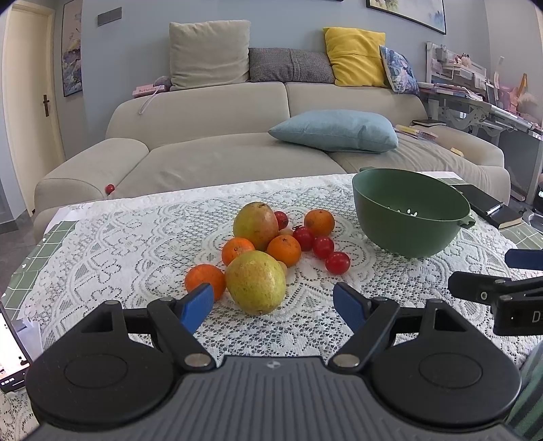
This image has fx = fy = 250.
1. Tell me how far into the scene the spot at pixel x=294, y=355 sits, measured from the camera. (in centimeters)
I'd say 22.0 centimeters.
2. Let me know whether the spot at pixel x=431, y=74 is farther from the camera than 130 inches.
no
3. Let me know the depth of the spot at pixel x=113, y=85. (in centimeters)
Roughly 111.6 centimeters from the viewpoint.
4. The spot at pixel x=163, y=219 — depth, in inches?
It's 17.9 inches away.
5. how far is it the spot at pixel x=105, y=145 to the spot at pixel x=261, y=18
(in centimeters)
My estimate is 111.2 centimeters.
